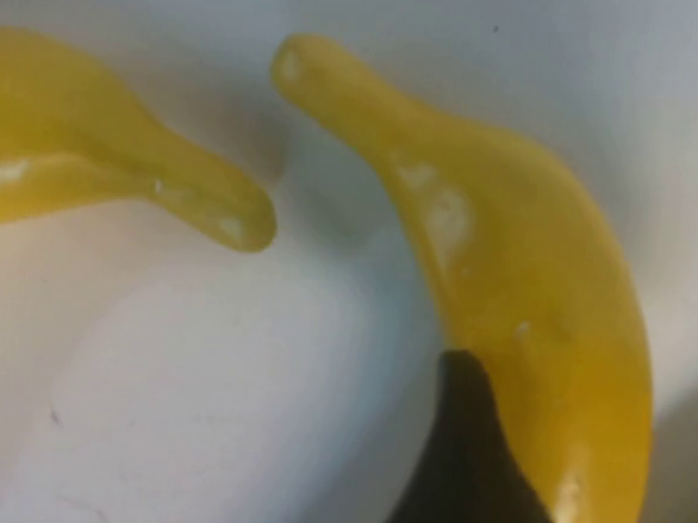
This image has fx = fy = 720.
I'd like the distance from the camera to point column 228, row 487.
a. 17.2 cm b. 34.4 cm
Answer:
a.
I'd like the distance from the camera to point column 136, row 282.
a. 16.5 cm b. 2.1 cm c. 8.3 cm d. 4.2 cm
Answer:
a.
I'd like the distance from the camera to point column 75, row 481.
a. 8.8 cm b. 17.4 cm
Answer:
b.
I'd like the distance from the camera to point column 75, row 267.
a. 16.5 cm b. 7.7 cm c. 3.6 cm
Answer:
a.
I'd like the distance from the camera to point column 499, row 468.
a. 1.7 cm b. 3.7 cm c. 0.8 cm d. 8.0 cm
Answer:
d.
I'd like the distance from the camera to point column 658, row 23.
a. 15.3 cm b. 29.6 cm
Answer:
a.
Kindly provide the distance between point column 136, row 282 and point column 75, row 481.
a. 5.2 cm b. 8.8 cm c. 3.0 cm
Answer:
a.
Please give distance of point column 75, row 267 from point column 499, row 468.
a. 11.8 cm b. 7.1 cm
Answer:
a.
